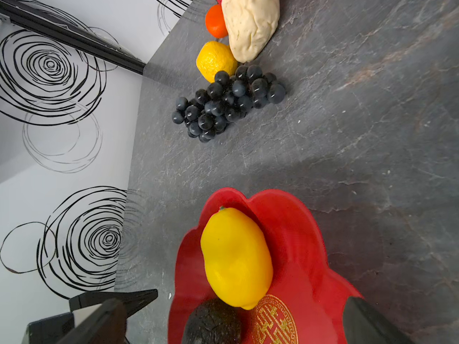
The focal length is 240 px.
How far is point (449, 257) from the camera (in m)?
0.14
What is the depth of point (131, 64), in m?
0.82
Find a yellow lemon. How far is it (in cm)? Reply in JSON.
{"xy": [237, 258], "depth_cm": 20.1}
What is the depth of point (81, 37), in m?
0.74
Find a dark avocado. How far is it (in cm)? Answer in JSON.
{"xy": [210, 342], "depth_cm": 23.2}
